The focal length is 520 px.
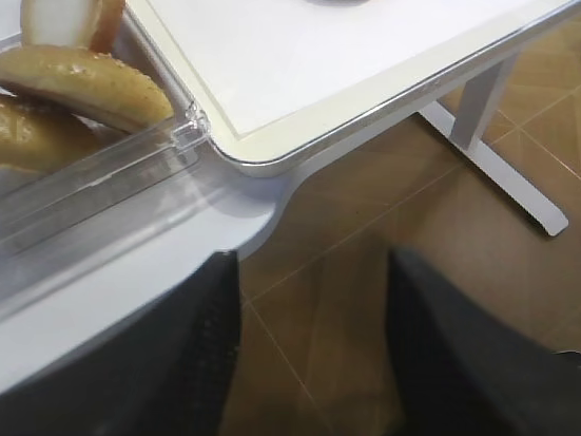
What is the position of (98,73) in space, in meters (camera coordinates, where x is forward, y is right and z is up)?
(0.245, -0.091, 0.068)

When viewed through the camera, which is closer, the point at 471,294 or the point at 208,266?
the point at 208,266

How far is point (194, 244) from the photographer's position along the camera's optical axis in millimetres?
292

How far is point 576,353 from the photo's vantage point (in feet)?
3.566

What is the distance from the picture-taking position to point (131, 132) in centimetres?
27.0

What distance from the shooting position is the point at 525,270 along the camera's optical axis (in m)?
1.177

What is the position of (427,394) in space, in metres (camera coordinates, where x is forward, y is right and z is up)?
(0.090, 0.023, -0.030)

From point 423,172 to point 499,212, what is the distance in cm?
20.9

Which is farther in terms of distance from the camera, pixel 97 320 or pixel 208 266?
pixel 97 320

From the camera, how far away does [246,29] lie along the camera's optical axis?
1.215 ft

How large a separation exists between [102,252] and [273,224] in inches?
3.78

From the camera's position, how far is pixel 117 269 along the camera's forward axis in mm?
287

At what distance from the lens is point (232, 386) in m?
1.095

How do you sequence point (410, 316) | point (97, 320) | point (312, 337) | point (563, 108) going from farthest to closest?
point (563, 108) → point (312, 337) → point (97, 320) → point (410, 316)

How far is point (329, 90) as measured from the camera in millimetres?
338

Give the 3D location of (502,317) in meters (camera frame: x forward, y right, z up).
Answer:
(1.129, 0.460, -0.214)

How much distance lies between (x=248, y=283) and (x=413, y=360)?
3.680ft

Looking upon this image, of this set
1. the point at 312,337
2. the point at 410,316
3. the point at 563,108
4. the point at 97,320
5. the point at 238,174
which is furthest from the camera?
the point at 563,108

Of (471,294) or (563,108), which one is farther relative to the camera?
(563,108)

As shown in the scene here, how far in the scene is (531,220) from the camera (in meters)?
1.240

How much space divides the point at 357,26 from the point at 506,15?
0.355 feet

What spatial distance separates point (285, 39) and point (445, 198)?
1006 millimetres

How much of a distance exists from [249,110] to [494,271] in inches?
39.44
